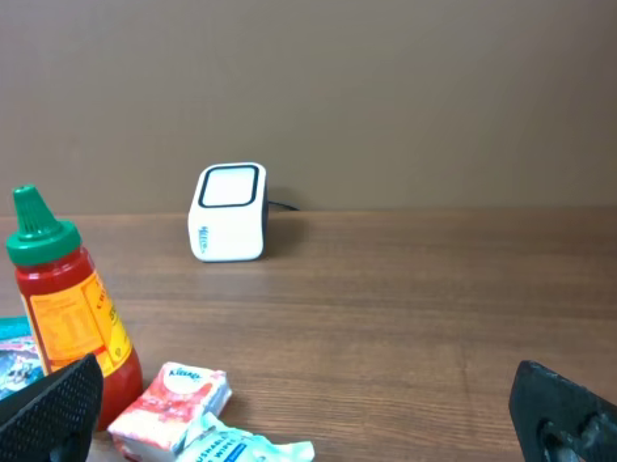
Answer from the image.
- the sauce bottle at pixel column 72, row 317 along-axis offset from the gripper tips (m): 0.145
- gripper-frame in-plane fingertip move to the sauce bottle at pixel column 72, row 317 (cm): 14.8 left; 9.3 down
